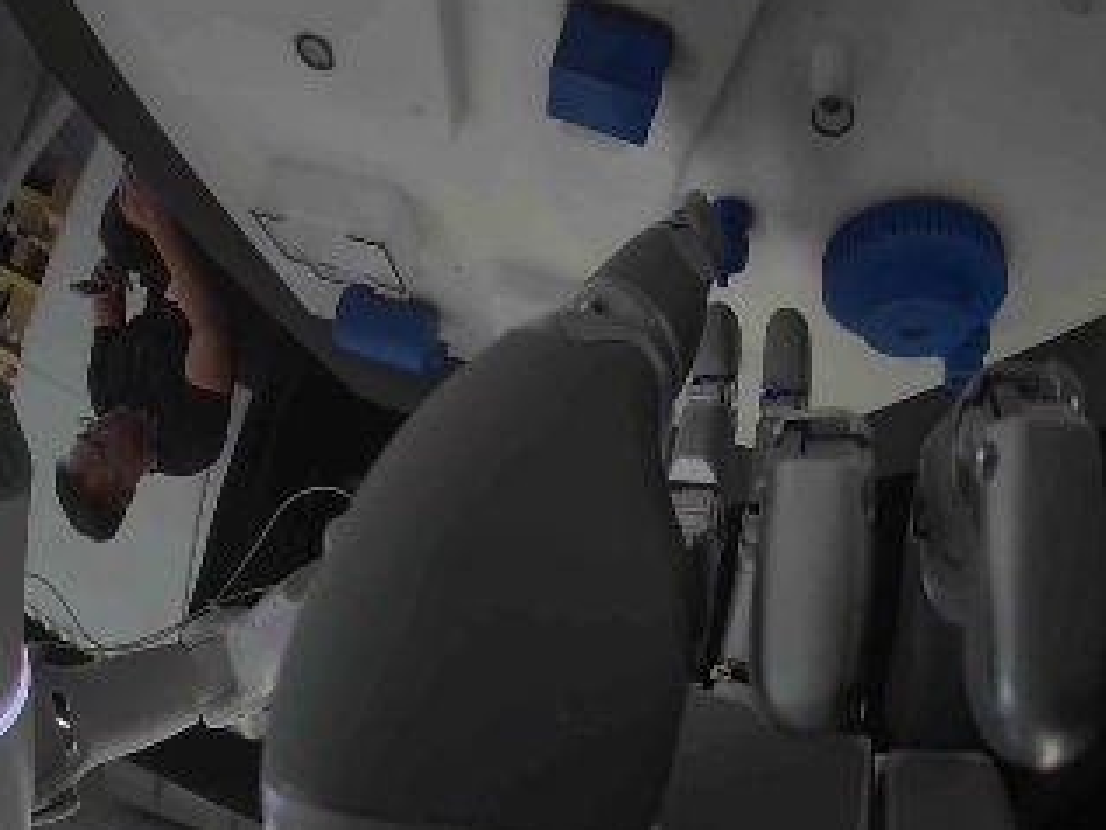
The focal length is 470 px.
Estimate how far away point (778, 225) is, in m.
0.143
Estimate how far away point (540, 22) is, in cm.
8.8
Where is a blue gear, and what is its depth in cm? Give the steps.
Location: (901, 274)
Endpoints: (882, 351), (953, 202)
Size in pixels = sqrt((953 - 882)^2 + (351 - 202)^2) = 165 px
Real size ≈ 4.5 cm
Depth = focal length * real size / size in pixels = 470 * 4.5 / 165 = 12.8 cm
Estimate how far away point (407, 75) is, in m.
0.106
